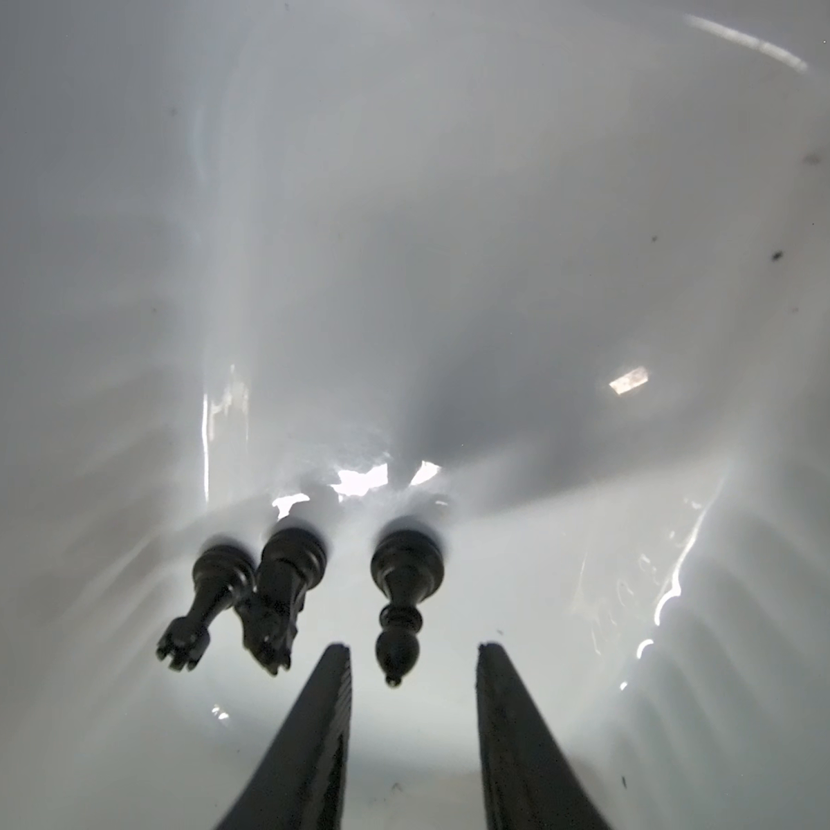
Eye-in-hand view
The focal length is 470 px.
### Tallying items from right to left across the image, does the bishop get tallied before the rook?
yes

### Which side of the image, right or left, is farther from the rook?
right

